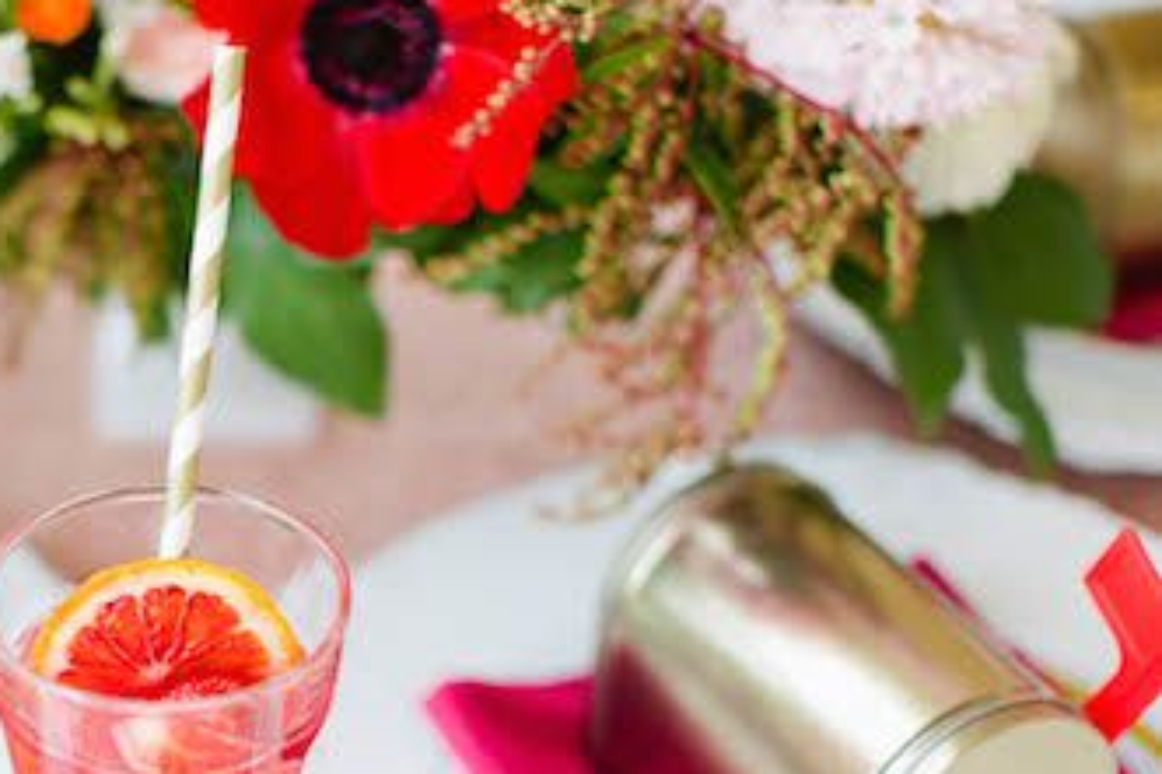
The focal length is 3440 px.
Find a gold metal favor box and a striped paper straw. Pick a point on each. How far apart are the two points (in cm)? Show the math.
Gold metal favor box: at (845, 754), depth ≈ 72.2 cm
Striped paper straw: at (204, 299), depth ≈ 69.4 cm
Offset in the image plane ≈ 16.4 cm
Depth offset = 72.2 − 69.4 = 2.8 cm
Straight-line distance = √(offset in the image plane² + depth offset²) = √(16.4² + 2.8²) = 16.6 cm
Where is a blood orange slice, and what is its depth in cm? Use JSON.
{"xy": [166, 632], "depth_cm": 69.3}
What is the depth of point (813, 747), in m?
0.730
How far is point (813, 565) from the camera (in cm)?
75.6
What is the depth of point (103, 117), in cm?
82.5
